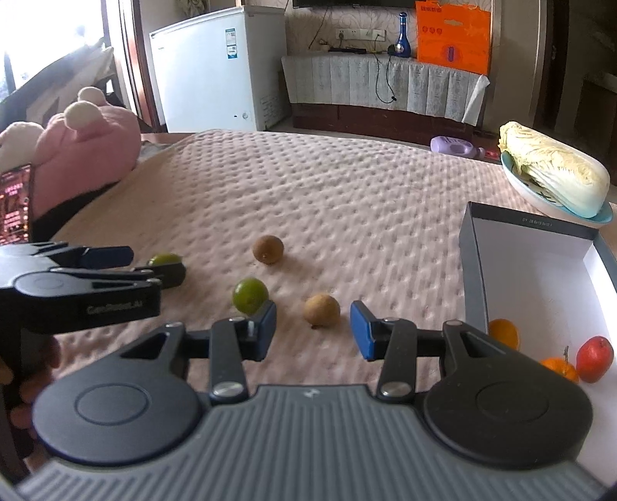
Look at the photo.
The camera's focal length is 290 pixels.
In this wrist-camera shot, is the brown fruit at pixel (x=321, y=310) to the right or the left of the open box at pixel (x=473, y=270)?
left
Does the brown fruit at pixel (x=321, y=310) measure more than 0.01m in width? Write 1 for yes and 0 for no.
1
